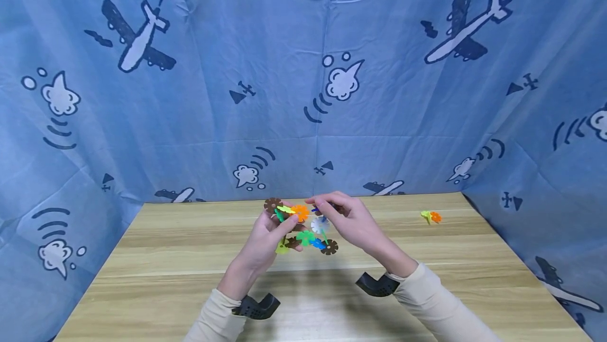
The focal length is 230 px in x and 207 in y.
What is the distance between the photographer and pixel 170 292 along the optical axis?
0.495 metres

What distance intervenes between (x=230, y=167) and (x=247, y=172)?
0.050m

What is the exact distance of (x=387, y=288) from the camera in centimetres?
34.6

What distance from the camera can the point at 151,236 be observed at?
24.11 inches

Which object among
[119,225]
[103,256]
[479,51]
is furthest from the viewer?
[119,225]

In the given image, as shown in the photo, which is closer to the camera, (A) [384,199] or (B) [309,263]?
(B) [309,263]

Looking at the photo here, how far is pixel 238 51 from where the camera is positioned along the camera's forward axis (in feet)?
1.459

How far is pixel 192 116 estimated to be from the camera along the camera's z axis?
20.95 inches

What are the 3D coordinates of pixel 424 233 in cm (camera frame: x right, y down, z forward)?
(34.0, 18.1, 59.2)

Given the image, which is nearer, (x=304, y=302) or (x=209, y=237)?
(x=304, y=302)

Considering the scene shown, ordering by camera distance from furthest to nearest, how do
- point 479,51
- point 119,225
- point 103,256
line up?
1. point 119,225
2. point 103,256
3. point 479,51

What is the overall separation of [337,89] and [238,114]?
0.236 metres

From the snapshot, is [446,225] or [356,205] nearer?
[356,205]

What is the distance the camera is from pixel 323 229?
39.4cm

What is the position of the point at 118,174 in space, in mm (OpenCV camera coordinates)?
(-493, 11, 634)

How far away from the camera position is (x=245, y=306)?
1.144 feet

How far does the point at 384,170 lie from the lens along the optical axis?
65.1 cm

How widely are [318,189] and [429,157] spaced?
32.1 centimetres

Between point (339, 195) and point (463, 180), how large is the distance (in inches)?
21.78

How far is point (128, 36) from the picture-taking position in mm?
428

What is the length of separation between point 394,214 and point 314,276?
31.2 cm

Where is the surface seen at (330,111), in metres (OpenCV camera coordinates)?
(0.086, -0.154, 0.535)

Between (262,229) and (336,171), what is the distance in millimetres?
340
